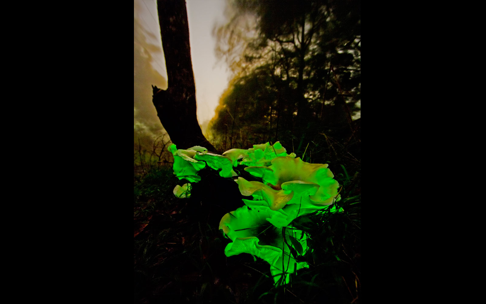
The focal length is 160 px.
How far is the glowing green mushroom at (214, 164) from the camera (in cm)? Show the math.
Opposite edges: (198, 152), (234, 176)
Real size ≈ 9.9 cm
Size in pixels = √((234 − 198)² + (176 − 152)²) = 43 px
Depth = focal length × real size / size in pixels = 160 × 9.9 / 43 = 36.8 cm
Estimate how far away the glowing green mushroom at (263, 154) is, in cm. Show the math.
Opposite edges: (233, 165), (295, 154)
Real size ≈ 15.6 cm
Size in pixels = √((295 − 233)² + (165 − 154)²) = 63 px
Depth = focal length × real size / size in pixels = 160 × 15.6 / 63 = 39.6 cm
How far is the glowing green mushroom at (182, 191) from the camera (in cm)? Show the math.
Opposite edges: (173, 190), (190, 190)
Real size ≈ 6.0 cm
Size in pixels = 190 − 173 = 17 px
Depth = focal length × real size / size in pixels = 160 × 6.0 / 17 = 56.5 cm
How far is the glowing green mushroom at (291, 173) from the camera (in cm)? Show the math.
Opposite edges: (245, 167), (333, 201)
Real size ≈ 18.4 cm
Size in pixels = √((333 − 245)² + (201 − 167)²) = 94 px
Depth = focal length × real size / size in pixels = 160 × 18.4 / 94 = 31.3 cm
